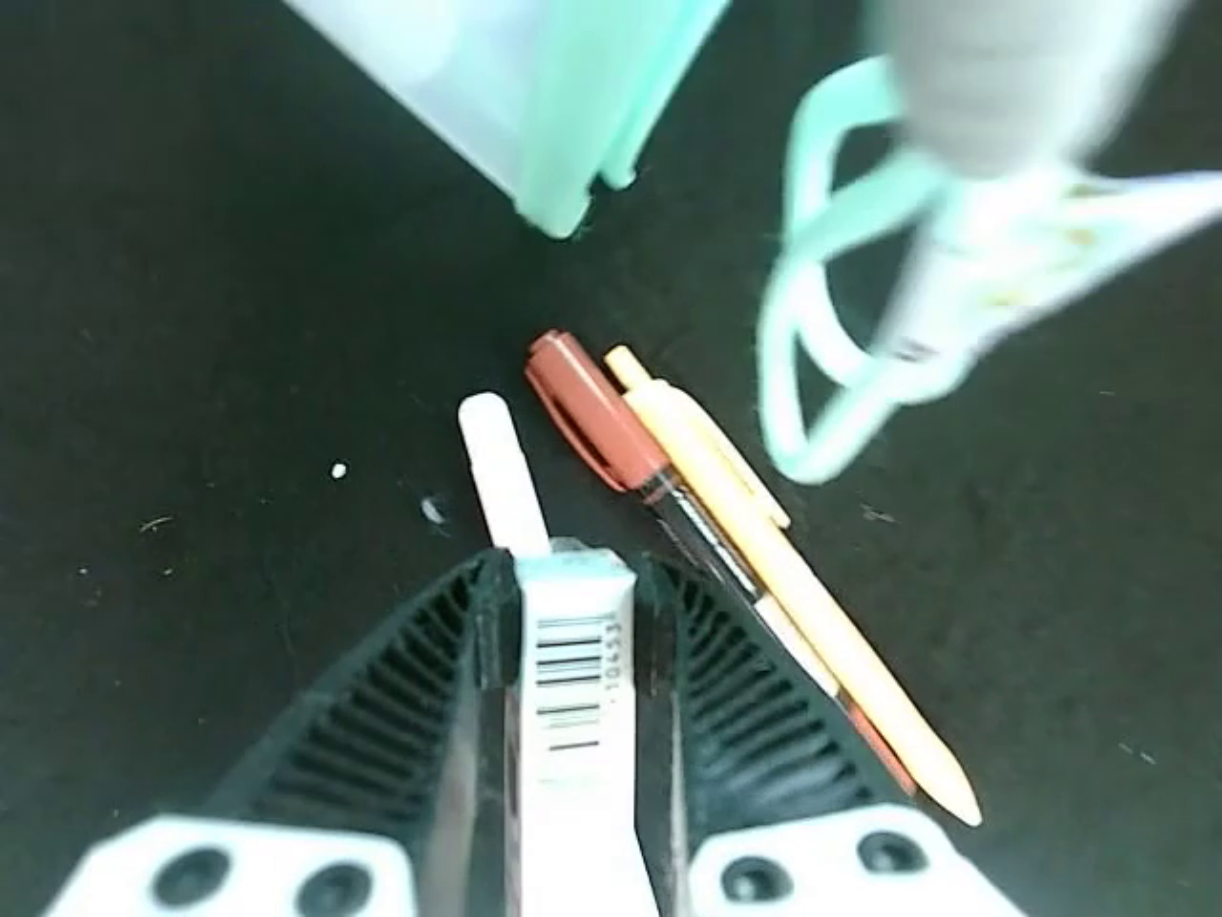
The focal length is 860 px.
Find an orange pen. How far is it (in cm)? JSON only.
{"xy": [804, 591], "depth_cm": 21.5}
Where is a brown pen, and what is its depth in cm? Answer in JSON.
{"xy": [594, 409], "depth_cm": 21.2}
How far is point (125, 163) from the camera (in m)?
0.23
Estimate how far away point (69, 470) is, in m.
0.22
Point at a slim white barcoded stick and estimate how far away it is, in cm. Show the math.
Position in the image: (506, 478)
Edge pixels: (474, 484), (529, 468)
Size in the image = √((529 - 474)² + (484 - 468)²) = 57 px
True size ≈ 1.4 cm
Distance from the camera = focal length · true size / size in the image = 860 · 1.4 / 57 = 21.1 cm
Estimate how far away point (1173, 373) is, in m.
0.26
